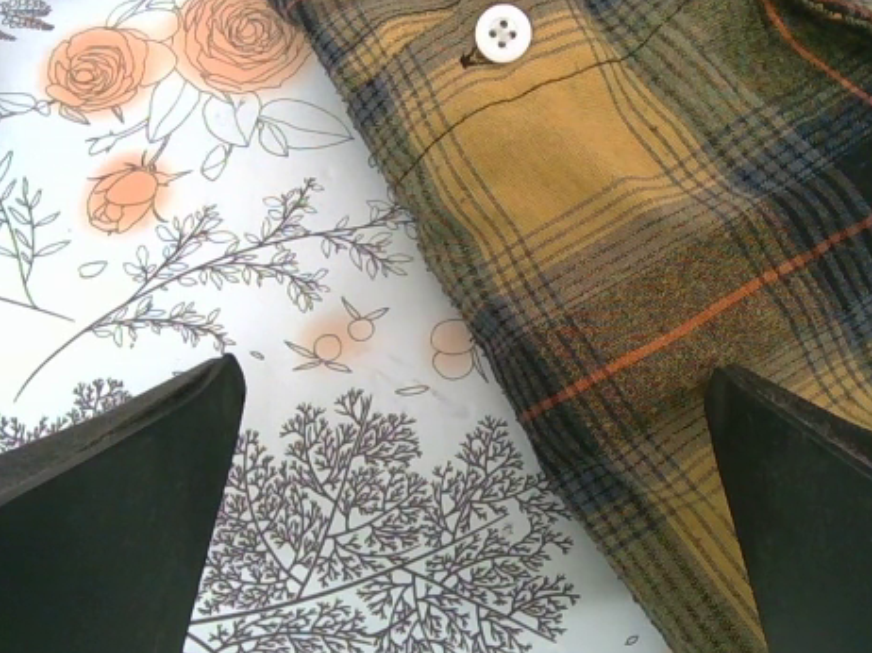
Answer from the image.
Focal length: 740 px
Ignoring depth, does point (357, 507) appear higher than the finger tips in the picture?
no
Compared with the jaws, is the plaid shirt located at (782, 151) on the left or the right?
right
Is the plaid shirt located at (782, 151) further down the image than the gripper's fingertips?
no
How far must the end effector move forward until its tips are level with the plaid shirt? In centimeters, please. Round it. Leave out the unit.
4
